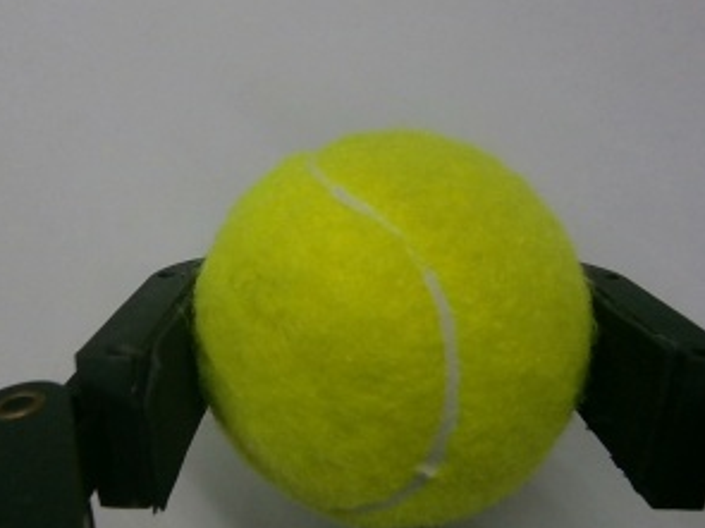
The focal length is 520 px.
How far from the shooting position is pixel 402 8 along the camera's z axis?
0.187 metres

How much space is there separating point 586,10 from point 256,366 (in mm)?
182

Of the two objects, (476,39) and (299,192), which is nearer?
(299,192)

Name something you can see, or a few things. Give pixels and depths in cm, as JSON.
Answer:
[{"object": "ball", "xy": [390, 335], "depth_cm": 6.5}]

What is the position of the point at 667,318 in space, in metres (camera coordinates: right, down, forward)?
(0.047, 0.008, 0.078)

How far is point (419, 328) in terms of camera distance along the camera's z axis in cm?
6.5

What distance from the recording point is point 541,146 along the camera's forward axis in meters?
0.161

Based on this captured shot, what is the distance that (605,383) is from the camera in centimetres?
8.5

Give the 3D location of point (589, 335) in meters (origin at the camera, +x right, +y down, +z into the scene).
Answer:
(0.036, 0.011, 0.080)

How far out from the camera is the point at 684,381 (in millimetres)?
68

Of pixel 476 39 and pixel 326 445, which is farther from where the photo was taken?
pixel 476 39

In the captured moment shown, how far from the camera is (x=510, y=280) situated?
69 mm

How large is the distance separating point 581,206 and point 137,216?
130 mm

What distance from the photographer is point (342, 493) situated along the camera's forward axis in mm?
71

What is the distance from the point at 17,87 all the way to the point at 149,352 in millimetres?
154

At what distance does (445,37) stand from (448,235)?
13.6 cm

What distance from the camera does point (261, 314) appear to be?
7.1 centimetres

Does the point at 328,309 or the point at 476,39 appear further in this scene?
the point at 476,39
